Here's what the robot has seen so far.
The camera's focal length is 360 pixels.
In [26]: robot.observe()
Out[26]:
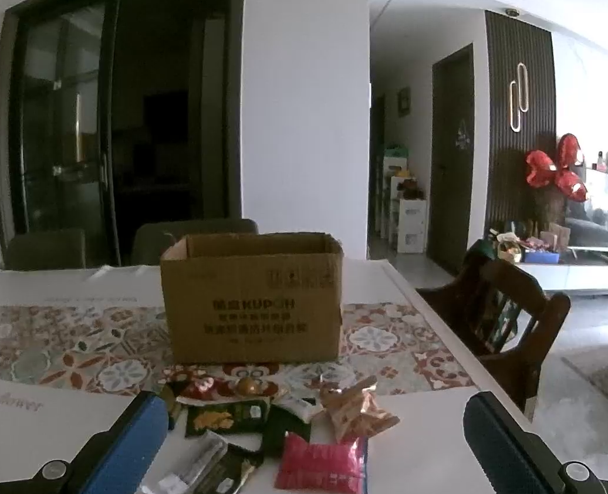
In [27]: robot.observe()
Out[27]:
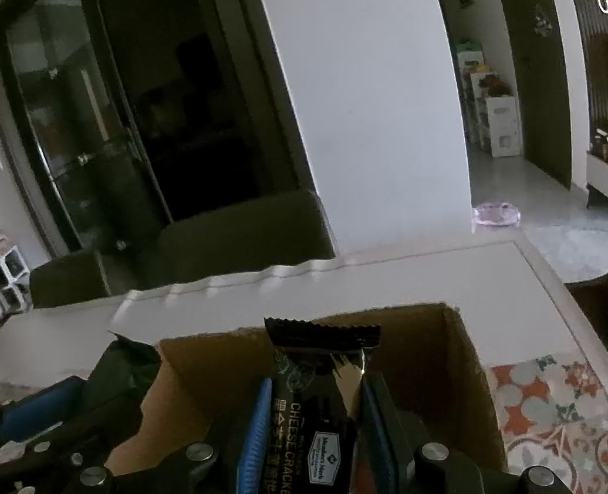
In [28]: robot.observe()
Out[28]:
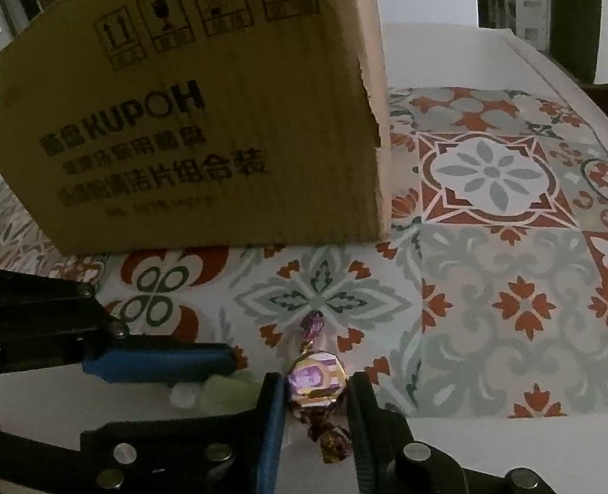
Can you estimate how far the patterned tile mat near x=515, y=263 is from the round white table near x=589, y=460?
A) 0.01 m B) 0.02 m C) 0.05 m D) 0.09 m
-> D
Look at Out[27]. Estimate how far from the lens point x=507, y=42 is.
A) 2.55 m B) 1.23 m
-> A
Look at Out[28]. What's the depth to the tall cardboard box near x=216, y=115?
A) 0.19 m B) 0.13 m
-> B
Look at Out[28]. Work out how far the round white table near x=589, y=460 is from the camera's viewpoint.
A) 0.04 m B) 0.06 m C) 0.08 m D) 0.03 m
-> C
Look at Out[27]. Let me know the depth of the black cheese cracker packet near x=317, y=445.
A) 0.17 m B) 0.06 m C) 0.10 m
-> C
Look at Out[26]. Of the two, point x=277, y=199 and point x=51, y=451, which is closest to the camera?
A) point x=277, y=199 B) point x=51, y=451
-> B
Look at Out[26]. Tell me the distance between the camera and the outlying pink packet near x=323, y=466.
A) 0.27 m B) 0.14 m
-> A
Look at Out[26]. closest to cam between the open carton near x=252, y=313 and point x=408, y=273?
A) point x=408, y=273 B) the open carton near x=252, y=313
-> B
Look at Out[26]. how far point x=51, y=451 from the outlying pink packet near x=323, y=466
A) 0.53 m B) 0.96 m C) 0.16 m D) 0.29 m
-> D
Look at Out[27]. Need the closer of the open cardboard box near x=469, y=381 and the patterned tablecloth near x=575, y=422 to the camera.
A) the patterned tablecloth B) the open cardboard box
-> B
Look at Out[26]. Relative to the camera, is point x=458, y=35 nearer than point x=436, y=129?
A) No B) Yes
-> B
